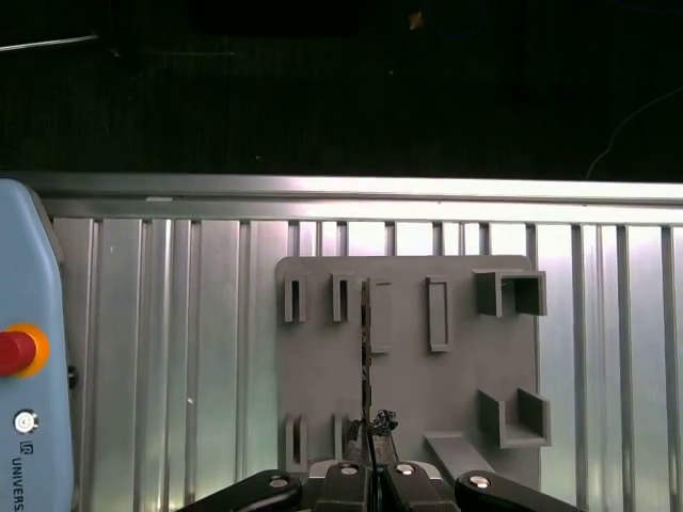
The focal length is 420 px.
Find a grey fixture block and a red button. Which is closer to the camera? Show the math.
Grey fixture block: at (523, 299), depth ≈ 33.0 cm
Red button: at (17, 346), depth ≈ 27.3 cm
Comparison: 27.3 < 33.0
Answer: red button
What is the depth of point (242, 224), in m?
0.347
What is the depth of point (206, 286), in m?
0.340
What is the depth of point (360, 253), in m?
0.344
